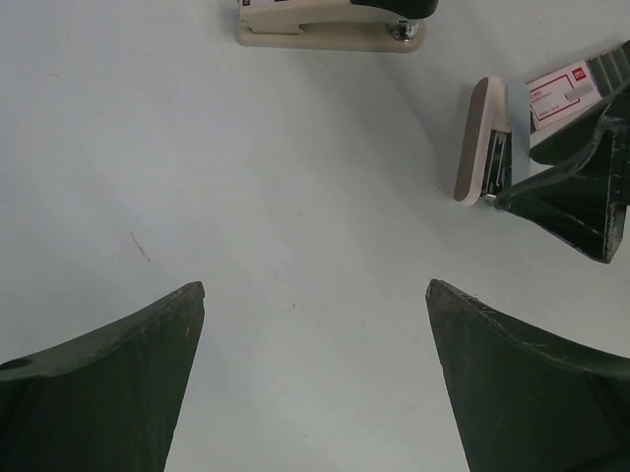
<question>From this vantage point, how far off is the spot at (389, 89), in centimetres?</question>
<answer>Roughly 31.5 cm.</answer>
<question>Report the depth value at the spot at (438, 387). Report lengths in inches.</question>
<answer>The spot at (438, 387) sits about 12.1 in away.</answer>
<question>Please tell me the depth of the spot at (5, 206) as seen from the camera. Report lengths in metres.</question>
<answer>About 0.278 m.</answer>
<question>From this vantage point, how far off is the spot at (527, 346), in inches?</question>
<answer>About 3.2 in from the camera.</answer>
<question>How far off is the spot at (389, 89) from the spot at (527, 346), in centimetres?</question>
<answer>approx 27.6 cm</answer>
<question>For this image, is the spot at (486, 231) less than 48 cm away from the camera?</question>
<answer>yes</answer>
